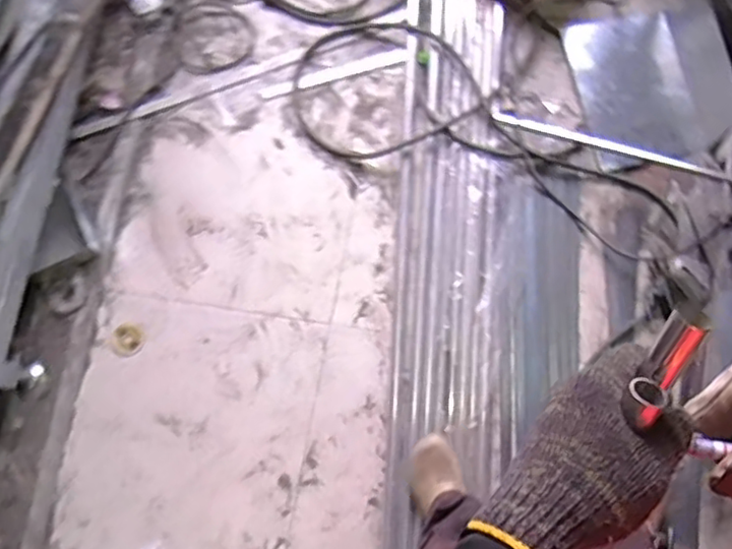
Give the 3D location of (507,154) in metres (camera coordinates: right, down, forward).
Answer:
(0.304, -0.255, 1.398)

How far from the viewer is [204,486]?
4.519ft

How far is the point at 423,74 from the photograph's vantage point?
1477mm

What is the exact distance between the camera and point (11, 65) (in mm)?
1467

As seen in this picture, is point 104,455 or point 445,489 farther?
point 104,455

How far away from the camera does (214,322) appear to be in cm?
145.8

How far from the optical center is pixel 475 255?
1366 mm

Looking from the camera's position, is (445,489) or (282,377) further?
(282,377)

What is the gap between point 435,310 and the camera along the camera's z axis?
1.363 m

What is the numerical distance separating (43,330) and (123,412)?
23.7 centimetres

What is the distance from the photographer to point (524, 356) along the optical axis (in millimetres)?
1320

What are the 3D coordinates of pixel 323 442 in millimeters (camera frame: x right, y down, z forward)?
(-79, 339, 1359)

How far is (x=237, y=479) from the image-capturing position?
136.9cm

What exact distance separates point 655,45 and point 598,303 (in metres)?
0.592

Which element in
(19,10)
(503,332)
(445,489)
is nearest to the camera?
(445,489)

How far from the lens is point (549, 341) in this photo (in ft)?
4.323

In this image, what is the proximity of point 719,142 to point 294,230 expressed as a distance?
910 mm

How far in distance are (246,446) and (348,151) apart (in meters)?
0.657

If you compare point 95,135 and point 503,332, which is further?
point 95,135

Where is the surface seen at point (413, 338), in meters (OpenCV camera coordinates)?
(0.101, 0.131, 1.366)

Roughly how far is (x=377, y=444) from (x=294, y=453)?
0.168 m

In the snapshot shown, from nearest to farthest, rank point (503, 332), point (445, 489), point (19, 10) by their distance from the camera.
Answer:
point (445, 489) → point (503, 332) → point (19, 10)

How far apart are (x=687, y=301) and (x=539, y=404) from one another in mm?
373
